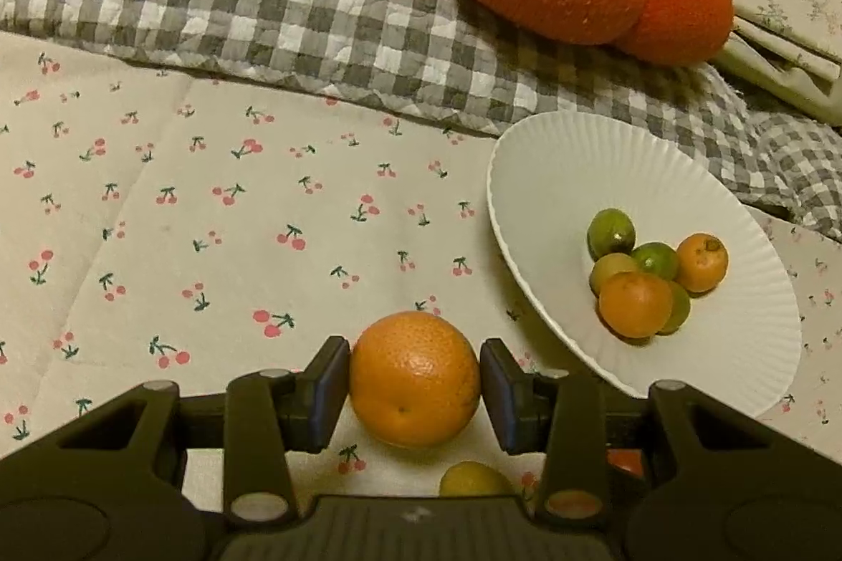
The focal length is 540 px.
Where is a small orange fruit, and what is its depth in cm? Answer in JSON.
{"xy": [413, 365], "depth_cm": 14.3}
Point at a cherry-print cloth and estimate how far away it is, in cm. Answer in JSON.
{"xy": [70, 229], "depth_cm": 21.3}
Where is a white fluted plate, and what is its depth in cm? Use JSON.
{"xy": [560, 168], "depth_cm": 30.8}
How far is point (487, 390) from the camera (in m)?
0.14
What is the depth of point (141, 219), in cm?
23.1
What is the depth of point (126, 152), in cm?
25.4
